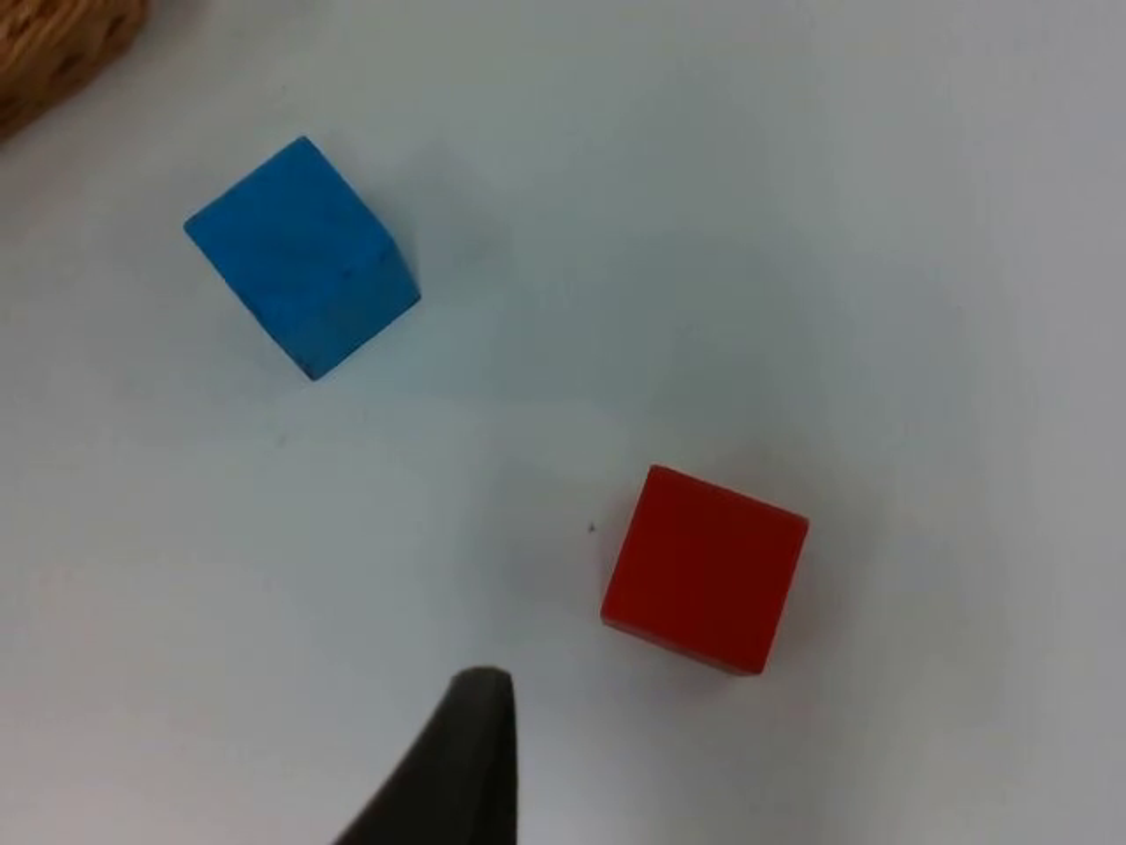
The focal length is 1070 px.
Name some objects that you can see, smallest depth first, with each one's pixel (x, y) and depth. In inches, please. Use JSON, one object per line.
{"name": "red cube", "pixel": [704, 571], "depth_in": 12.1}
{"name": "blue cube", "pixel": [303, 252], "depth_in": 13.3}

